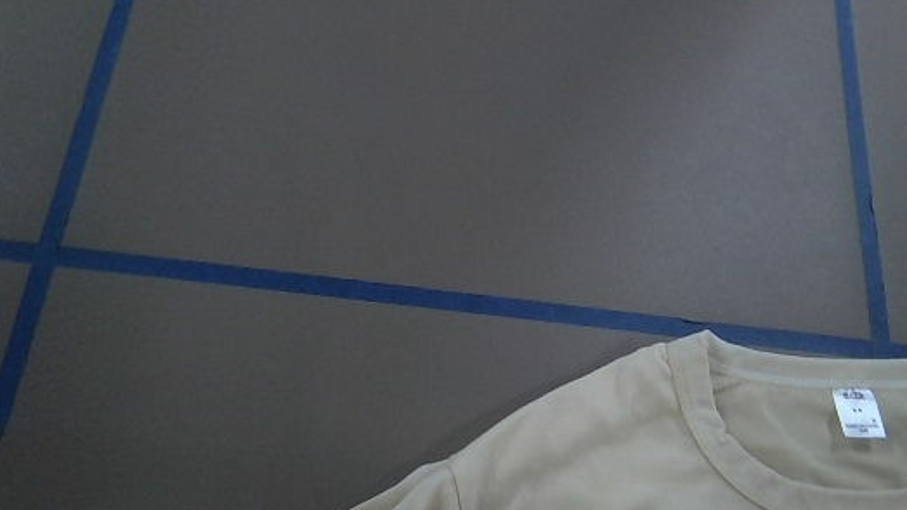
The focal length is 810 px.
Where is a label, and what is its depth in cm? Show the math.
Position in the image: (857, 408)
Edges: (853, 388), (865, 437)
Span in the image = √((865 − 853)² + (437 − 388)²) = 50 px
Physical span ≈ 2.4 cm
Depth = focal length × physical span ÷ span in the image = 810 × 2.4 ÷ 50 = 38.9 cm
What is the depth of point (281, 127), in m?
0.406
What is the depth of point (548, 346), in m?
0.381
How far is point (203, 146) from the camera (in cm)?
39.7
